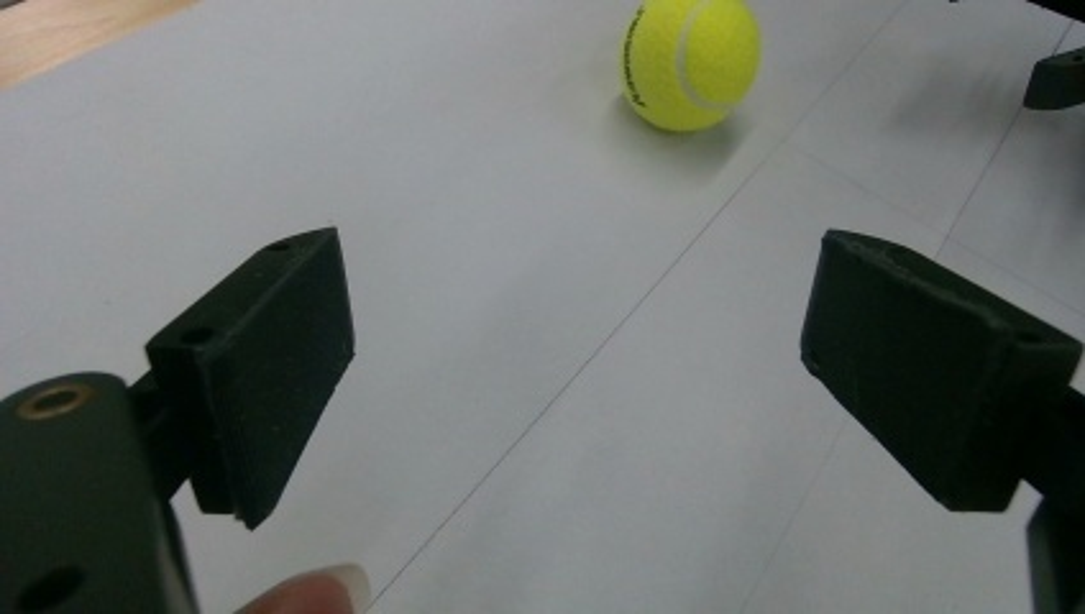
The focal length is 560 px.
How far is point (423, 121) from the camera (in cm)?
27.7
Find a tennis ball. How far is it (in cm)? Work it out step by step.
Pixel: (692, 52)
Edges: (623, 65), (756, 65)
Size in pixels = 756 - 623 = 133 px
Physical size ≈ 6.0 cm
Depth = focal length · physical size / size in pixels = 560 · 6.0 / 133 = 25.3 cm
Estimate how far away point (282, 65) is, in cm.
28.9
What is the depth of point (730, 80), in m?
0.247
